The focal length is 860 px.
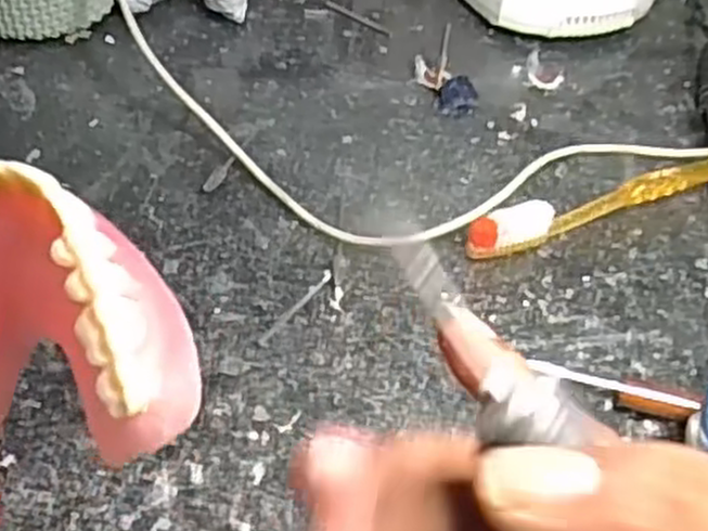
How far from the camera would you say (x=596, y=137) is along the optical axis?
420 millimetres

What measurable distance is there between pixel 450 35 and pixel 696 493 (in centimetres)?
38.8

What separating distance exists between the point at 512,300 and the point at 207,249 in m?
0.125

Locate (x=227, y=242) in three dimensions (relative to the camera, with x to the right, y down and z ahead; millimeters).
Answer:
(-52, -10, 352)

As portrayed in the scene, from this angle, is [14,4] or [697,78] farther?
[697,78]

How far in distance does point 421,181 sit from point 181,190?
0.351 feet

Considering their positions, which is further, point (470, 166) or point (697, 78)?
point (697, 78)

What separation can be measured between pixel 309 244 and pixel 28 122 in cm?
14.4

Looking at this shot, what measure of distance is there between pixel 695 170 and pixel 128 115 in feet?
0.847

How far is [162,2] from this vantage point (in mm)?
452

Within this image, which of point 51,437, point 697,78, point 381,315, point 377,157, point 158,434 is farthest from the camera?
point 697,78

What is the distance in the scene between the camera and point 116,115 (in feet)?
1.287

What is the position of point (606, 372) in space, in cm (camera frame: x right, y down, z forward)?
(9.6, 4.0, 32.9)

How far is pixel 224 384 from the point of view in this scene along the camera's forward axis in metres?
0.309

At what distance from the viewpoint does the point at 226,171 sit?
375 millimetres

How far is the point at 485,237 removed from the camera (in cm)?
34.8

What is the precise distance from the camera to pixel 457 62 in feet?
1.447

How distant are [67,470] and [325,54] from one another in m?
0.249

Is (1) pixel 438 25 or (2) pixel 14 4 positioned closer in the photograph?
(2) pixel 14 4

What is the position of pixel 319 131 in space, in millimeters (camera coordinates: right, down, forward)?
(-16, -63, 400)

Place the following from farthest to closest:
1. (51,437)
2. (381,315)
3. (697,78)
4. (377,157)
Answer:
(697,78) → (377,157) → (381,315) → (51,437)

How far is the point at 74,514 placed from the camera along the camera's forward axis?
0.273m

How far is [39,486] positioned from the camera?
0.911ft
